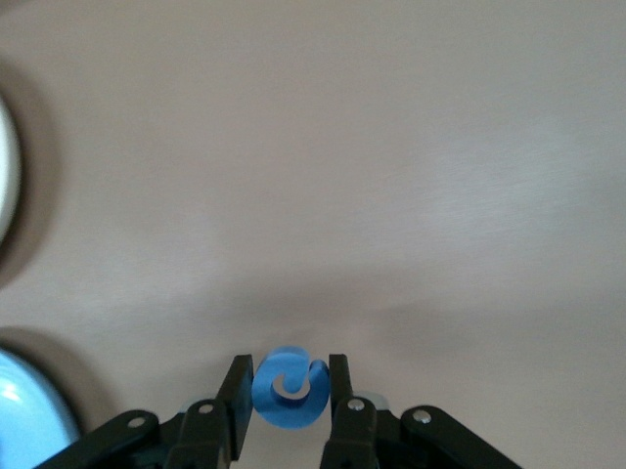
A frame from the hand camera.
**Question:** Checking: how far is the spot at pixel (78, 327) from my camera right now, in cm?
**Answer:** 26.5

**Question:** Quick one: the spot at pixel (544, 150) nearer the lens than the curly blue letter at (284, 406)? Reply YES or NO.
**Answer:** NO

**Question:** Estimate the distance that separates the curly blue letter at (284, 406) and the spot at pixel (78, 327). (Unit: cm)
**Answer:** 19.8

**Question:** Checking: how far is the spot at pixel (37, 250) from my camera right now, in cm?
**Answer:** 27.4

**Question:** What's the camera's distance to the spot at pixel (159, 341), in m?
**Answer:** 0.254

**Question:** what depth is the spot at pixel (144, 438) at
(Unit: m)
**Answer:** 0.103

